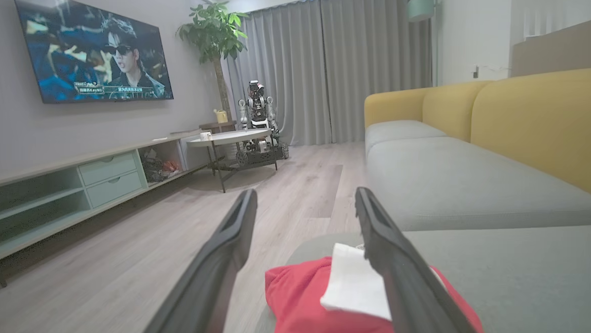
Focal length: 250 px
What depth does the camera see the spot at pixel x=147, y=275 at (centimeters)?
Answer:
113.1 centimeters
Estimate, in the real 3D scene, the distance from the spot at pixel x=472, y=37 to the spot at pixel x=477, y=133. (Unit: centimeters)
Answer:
121.8 centimeters
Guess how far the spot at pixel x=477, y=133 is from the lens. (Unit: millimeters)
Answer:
1412 millimeters
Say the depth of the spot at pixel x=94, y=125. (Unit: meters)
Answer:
1.975 meters
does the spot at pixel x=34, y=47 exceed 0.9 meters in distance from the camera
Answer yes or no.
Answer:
Yes
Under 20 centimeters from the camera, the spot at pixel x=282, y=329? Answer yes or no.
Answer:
No
